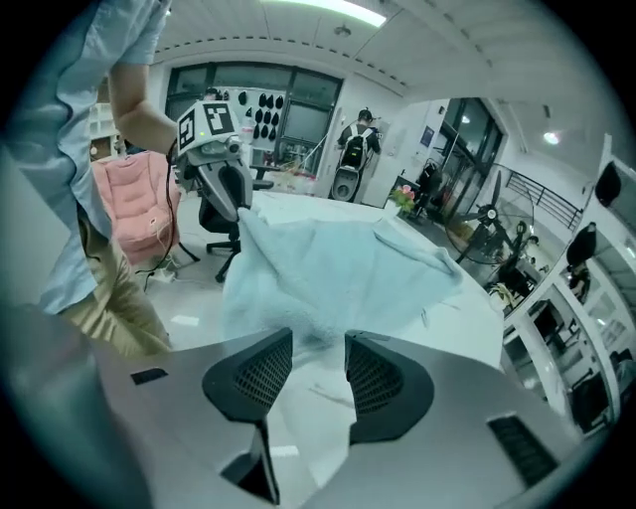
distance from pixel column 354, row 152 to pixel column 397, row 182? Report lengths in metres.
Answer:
Straight-line distance, pixel column 354, row 152 to pixel column 397, row 182: 1.74 meters.
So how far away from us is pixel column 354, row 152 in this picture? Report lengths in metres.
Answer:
In camera coordinates, pixel column 354, row 152 has a depth of 1.78 meters.
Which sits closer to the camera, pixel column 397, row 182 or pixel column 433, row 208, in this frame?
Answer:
Of the two, pixel column 397, row 182 and pixel column 433, row 208, the one nearest the camera is pixel column 397, row 182.
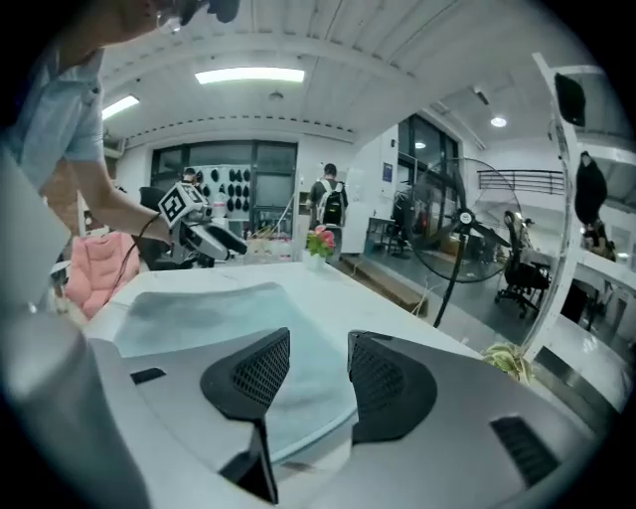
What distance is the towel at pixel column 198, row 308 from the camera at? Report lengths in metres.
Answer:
The picture puts the towel at pixel column 198, row 308 at a depth of 0.26 meters.
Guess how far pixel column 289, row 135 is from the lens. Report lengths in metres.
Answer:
The camera sees pixel column 289, row 135 at a depth of 2.59 meters.
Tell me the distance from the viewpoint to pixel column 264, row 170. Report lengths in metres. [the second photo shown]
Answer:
Pixel column 264, row 170 sits 2.92 meters from the camera.
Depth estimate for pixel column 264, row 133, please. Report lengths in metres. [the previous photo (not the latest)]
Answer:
Pixel column 264, row 133 sits 2.41 meters from the camera.
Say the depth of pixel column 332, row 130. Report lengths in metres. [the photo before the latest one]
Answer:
Pixel column 332, row 130 sits 2.23 meters from the camera.
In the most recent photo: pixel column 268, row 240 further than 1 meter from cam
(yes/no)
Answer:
yes
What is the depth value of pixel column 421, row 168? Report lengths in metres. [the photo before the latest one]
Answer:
The depth at pixel column 421, row 168 is 2.93 meters.
